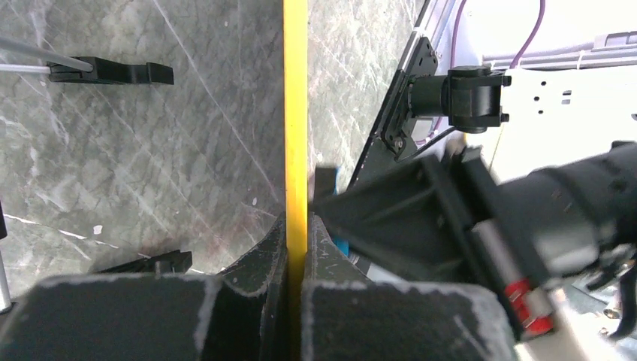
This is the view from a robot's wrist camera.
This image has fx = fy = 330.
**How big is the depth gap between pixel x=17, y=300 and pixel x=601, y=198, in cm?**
around 6.4 cm

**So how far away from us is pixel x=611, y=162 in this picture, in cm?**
around 15.9 cm

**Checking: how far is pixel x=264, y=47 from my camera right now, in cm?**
around 32.3 cm

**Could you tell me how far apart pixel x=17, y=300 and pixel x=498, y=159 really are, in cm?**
around 95.7 cm

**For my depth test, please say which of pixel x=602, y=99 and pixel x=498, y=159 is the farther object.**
pixel x=498, y=159

